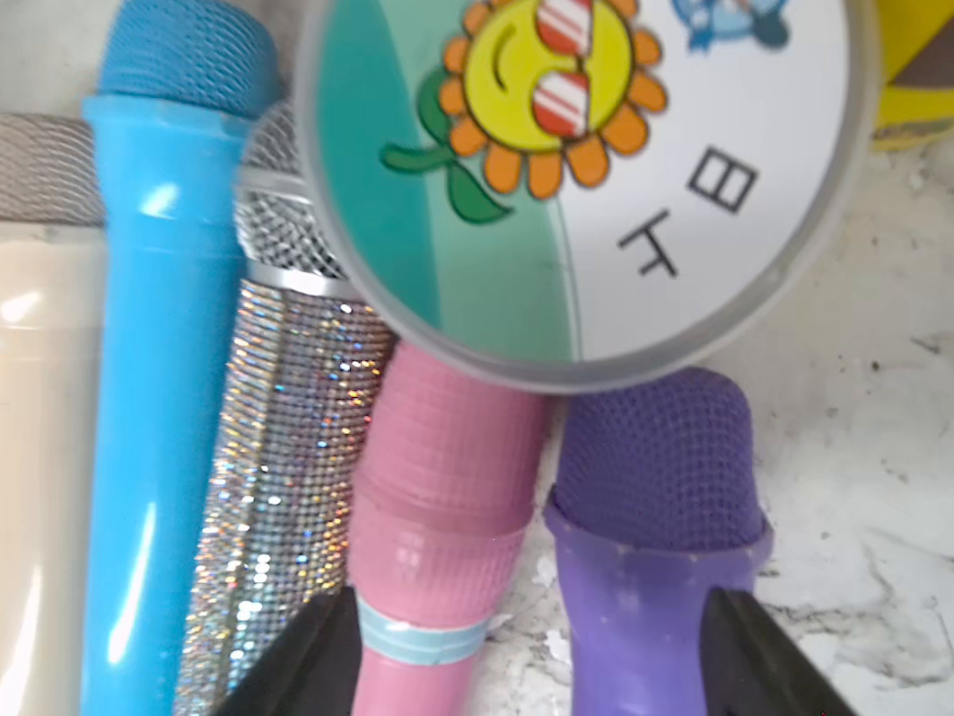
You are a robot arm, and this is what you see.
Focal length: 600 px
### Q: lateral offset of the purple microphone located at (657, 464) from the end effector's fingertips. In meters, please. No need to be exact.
0.03 to the right

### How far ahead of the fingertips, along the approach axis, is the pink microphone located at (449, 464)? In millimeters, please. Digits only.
39

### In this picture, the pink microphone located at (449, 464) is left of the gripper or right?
left

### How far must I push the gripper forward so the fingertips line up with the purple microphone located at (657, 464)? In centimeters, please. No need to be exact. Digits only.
3

